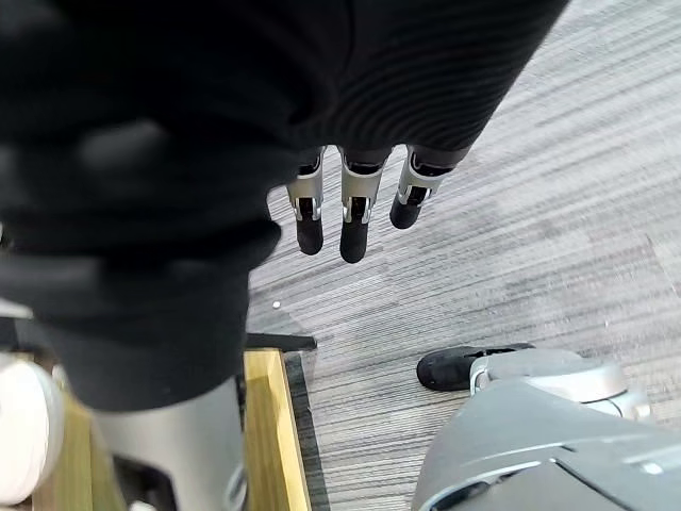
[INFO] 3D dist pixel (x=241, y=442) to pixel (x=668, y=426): 580 millimeters
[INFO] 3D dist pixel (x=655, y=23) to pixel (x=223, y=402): 786 millimeters
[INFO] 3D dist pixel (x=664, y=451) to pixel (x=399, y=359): 468 millimeters
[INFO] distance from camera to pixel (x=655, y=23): 476 millimeters
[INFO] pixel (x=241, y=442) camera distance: 72 millimeters
